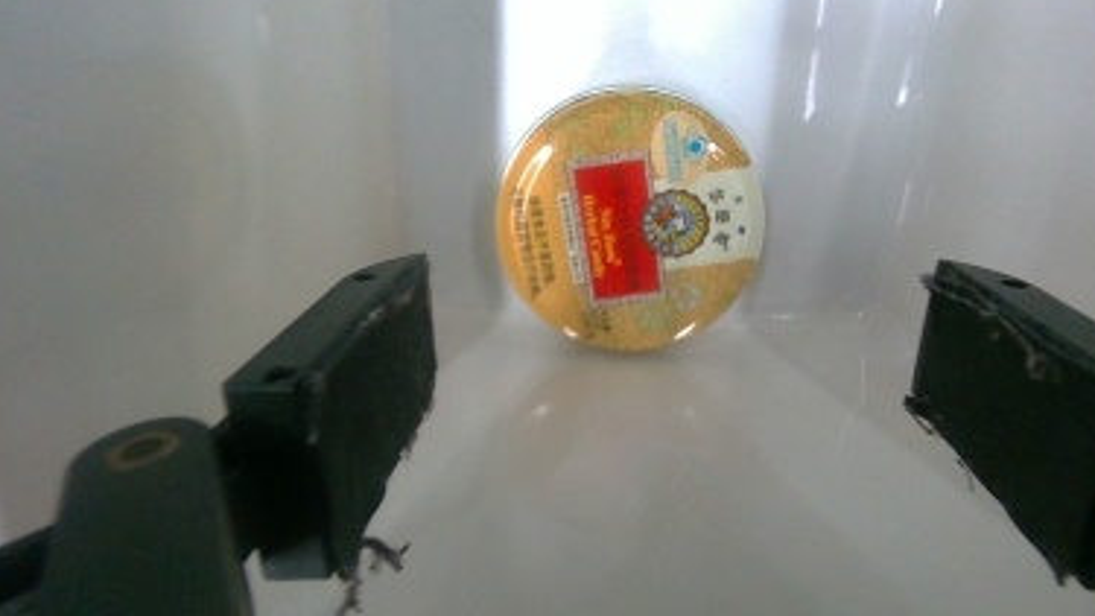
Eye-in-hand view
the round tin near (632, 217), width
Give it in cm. 6.8 centimetres.
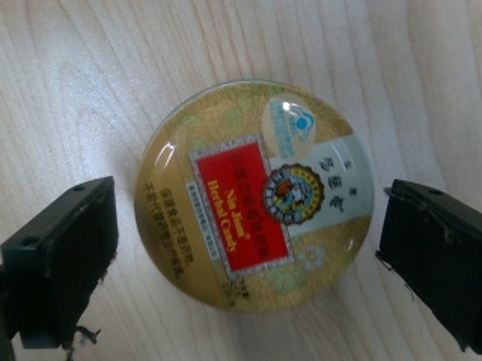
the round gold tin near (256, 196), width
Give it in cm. 6.9 centimetres.
